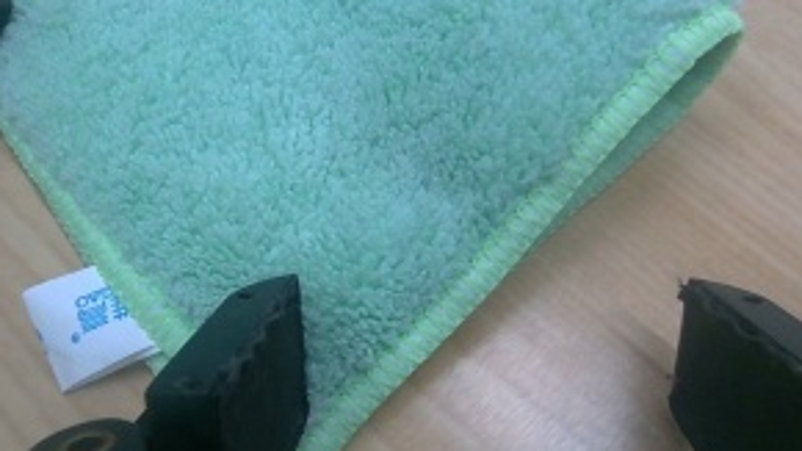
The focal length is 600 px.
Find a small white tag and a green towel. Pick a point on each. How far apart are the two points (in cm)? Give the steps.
Small white tag: pixel (95, 341), depth ≈ 11.2 cm
Green towel: pixel (330, 117), depth ≈ 10.0 cm
Difference in the image plane ≈ 6.0 cm
Depth difference = 11.2 - 10.0 = 1.2 cm
Straight-line distance = sqrt(difference in the image plane^2 + depth difference^2) = sqrt(6.0^2 + 1.2^2) = 6.1 cm
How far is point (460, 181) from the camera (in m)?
0.094
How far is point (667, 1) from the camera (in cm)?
9.0
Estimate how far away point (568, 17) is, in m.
0.107
